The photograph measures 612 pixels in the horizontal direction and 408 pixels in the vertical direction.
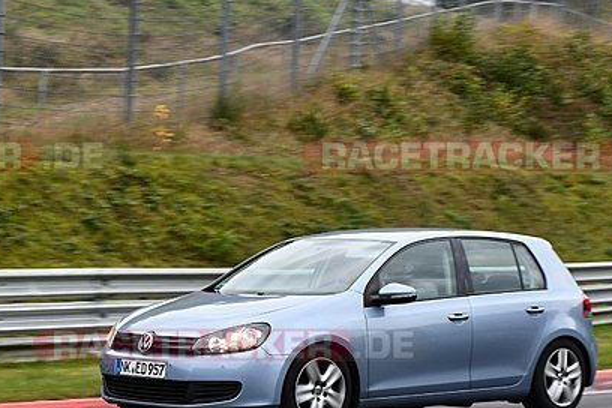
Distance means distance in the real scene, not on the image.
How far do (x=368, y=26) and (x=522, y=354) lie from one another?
19.4 m

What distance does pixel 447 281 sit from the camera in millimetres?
12646

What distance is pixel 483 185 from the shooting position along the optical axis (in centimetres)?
2882

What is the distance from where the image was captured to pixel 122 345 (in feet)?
38.1

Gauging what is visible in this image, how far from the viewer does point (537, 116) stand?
3492 centimetres

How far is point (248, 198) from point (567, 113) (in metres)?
13.8

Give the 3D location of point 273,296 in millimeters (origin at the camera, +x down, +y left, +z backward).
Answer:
(677, 237, -11851)

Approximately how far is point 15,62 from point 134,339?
1365 centimetres

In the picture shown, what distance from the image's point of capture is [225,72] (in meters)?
26.4

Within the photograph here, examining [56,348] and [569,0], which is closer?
[56,348]

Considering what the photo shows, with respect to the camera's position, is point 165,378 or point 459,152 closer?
point 165,378

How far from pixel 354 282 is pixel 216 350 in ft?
4.51

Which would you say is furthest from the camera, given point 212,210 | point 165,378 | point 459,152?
point 459,152

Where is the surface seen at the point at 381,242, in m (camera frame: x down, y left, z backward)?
(0.30, -0.58, -12.52)

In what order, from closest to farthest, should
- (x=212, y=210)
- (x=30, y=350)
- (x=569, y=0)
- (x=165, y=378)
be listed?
1. (x=165, y=378)
2. (x=30, y=350)
3. (x=212, y=210)
4. (x=569, y=0)

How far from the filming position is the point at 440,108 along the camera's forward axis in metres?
32.0

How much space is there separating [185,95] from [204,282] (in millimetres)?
8195

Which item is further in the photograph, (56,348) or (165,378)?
(56,348)

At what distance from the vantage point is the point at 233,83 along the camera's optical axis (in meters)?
27.0

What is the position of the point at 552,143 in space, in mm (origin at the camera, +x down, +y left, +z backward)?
(-1268, -5141, -33957)

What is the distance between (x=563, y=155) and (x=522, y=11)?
5405 millimetres

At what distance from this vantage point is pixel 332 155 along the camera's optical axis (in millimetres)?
27320

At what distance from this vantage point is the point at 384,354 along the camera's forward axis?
1189 centimetres
